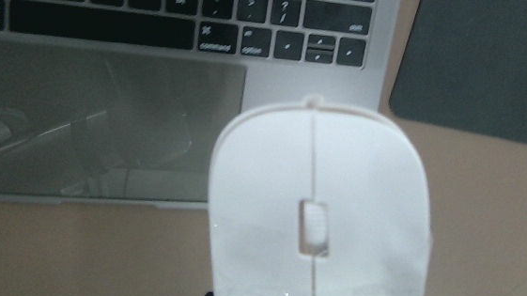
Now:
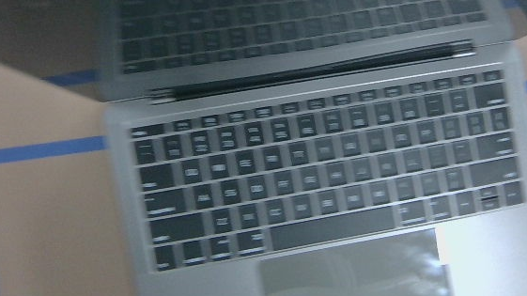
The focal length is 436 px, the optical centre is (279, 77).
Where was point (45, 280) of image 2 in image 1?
out of view
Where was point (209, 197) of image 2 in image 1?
out of view
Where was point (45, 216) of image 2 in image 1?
out of view
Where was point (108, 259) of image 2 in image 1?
out of view
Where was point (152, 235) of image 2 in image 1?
out of view
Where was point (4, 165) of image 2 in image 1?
out of view
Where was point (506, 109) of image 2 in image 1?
out of view
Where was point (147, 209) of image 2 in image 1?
out of view
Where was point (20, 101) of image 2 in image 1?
out of view
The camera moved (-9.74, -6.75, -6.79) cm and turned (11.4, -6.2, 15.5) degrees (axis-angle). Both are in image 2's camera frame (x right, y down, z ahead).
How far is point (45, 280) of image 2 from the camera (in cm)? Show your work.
In image 1: out of view, so can't triangulate
Estimated depth ≈ 29.5 cm
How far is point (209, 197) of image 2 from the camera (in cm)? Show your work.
In image 1: out of view, so can't triangulate
Estimated depth ≈ 30.1 cm
